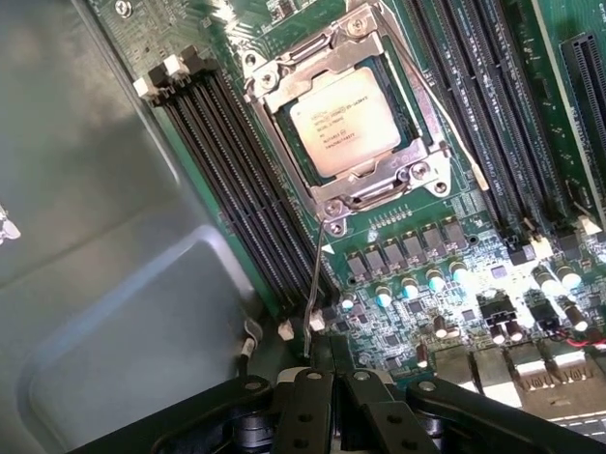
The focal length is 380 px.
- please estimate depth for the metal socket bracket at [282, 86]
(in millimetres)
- That's 177 mm.
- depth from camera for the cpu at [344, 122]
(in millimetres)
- About 176 mm.
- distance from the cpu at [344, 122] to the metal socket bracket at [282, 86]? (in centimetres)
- It's about 3 cm.
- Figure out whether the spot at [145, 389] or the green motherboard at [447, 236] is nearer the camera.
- Going with the spot at [145, 389].
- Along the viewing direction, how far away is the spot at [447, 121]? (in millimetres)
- About 171 mm.
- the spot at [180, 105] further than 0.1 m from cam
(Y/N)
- Y.
